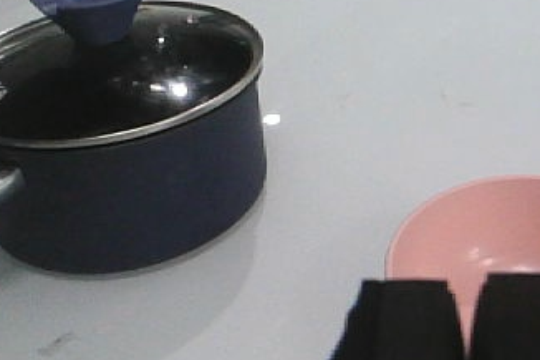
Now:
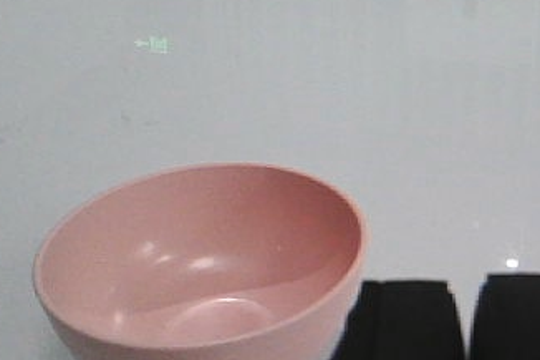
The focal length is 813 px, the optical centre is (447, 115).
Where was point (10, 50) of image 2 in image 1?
[347, 15]
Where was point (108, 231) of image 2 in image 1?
[443, 232]
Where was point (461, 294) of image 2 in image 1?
out of view
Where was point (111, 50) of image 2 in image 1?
[431, 22]
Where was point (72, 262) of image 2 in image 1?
[415, 261]
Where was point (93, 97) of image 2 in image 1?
[416, 70]
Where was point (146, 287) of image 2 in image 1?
[469, 285]
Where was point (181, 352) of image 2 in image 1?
out of view
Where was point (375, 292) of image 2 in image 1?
on the gripper
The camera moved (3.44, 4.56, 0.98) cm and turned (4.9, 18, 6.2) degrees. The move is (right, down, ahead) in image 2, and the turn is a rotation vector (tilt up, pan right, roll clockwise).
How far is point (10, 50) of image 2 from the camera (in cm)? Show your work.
In image 1: (347, 15)
Lens distortion: too large to triangulate
Estimated depth ~ 67.1 cm
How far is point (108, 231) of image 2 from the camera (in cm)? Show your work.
In image 1: (443, 232)
Lens distortion: small
Without the rotation = (443, 232) rotated by (-4.9, -18, -6.2) degrees = (194, 327)
Shift in y = 327 - 231 = 96 px
Pixels from centre = 327 - 115 = 212 px
Depth = (focal length * move down - pixels from centre * move ahead) / shift = (813 * 4.56 - 212 * 0.98) / 96 = (3707.28 - 207.76) / 96 = 3499.52 / 96 = 36.5 cm
